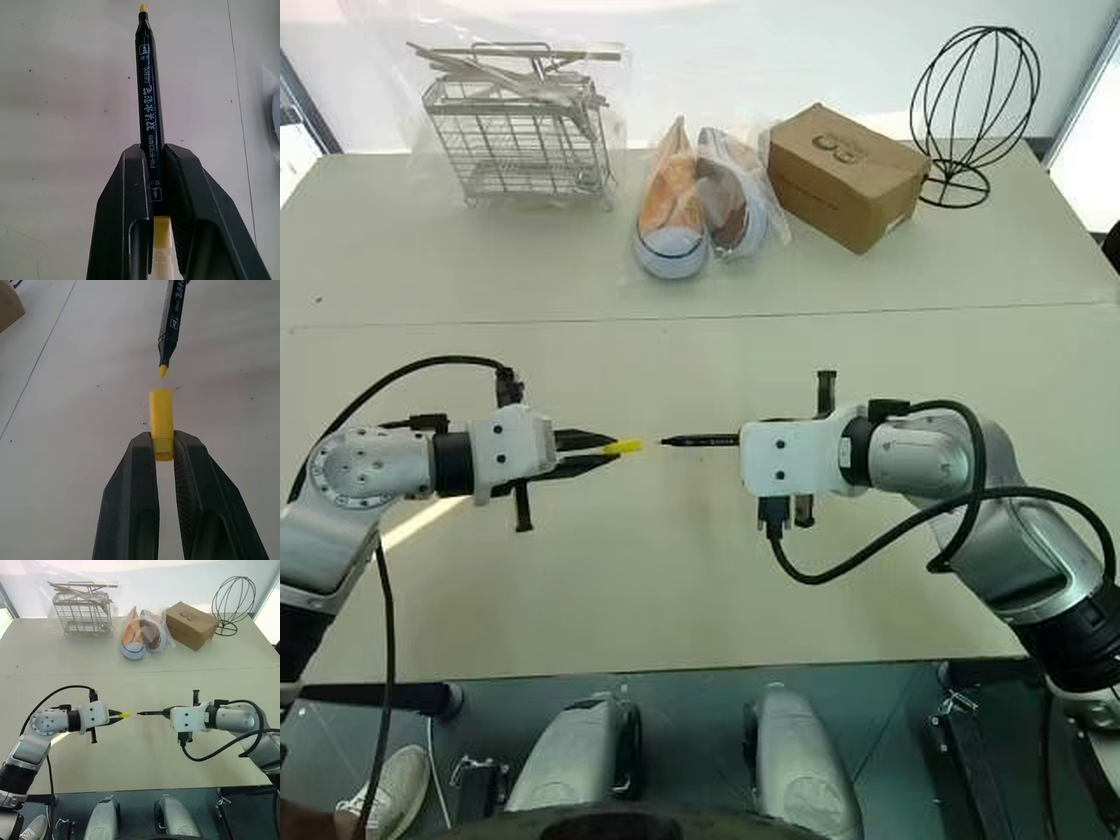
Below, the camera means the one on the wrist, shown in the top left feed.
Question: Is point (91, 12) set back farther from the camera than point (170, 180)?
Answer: Yes.

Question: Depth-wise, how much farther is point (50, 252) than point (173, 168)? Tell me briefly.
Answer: Close to 5.3 cm.

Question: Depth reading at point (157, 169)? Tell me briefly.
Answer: Close to 8.9 cm.

